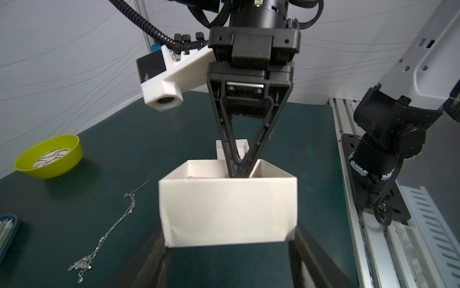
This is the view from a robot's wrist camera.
How far are the pincers' tips from the open white jewelry box at pixel column 227, row 209? Use cm. Answer in a sentence. Answer: The distance from the fingertips to the open white jewelry box at pixel column 227, row 209 is 2.8 centimeters.
